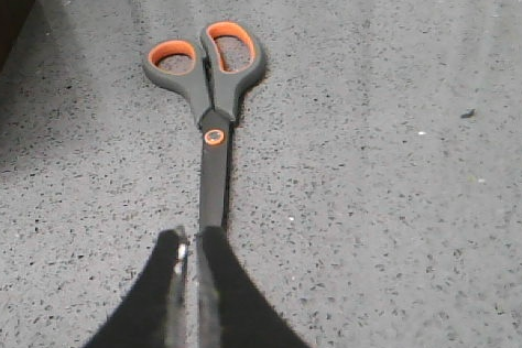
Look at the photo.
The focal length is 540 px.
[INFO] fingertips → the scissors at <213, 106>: 20 cm.
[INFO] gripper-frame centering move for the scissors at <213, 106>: Right 2 cm, down 3 cm.
